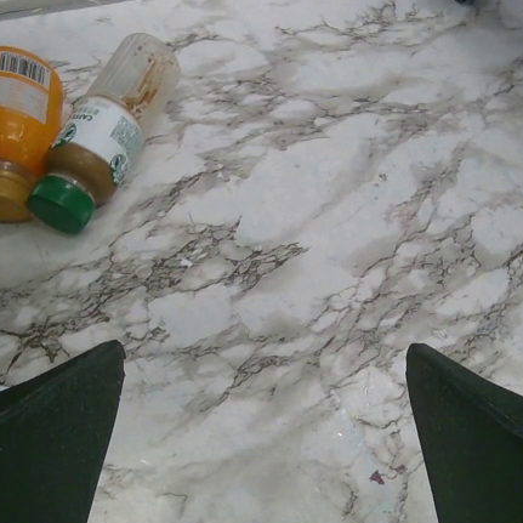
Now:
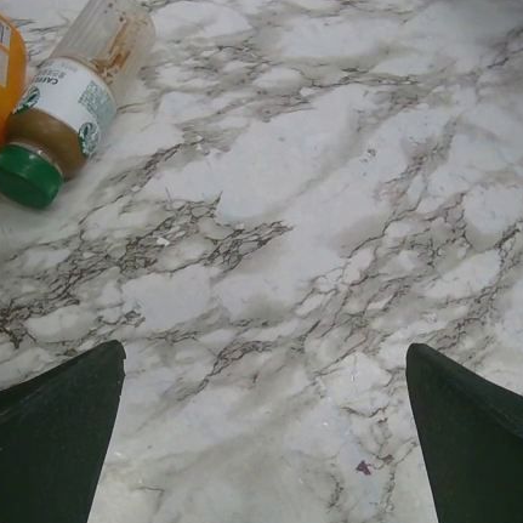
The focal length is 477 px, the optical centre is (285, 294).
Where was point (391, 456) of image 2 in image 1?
[404, 467]
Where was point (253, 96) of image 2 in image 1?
[270, 126]
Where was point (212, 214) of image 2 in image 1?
[233, 236]
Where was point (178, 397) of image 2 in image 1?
[201, 408]
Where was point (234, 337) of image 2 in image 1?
[253, 352]
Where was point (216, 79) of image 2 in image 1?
[236, 111]
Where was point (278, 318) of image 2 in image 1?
[294, 334]
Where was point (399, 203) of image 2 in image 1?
[410, 224]
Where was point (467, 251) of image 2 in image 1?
[476, 270]
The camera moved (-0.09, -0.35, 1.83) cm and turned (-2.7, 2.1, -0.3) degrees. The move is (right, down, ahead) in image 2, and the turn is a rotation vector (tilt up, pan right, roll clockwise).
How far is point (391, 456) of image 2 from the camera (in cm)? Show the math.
In image 1: (404, 467)
Lens distortion: small
Corrected for the turn = (404, 467) rotated by (2.7, -2.1, 0.3) degrees = (383, 441)
Disparity in y = 441 - 456 = -15 px
Pixels from centre = 441 - 294 = 147 px
Depth = (focal length · move down - pixels from centre · move ahead) / disparity = (477 · (-0.35) - 147 · 1.83) / (-15) = (-166.95 - 269.01) / (-15) = -435.96 / (-15) = 29.1 cm
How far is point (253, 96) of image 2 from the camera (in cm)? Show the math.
In image 1: (270, 126)
Lens distortion: small
Corrected for the turn = (270, 126) rotated by (2.7, -2.1, 0.3) degrees = (253, 100)
Disparity in y = 100 - 96 = 4 px, too small to triangulate
Depth ≈ 39.2 cm
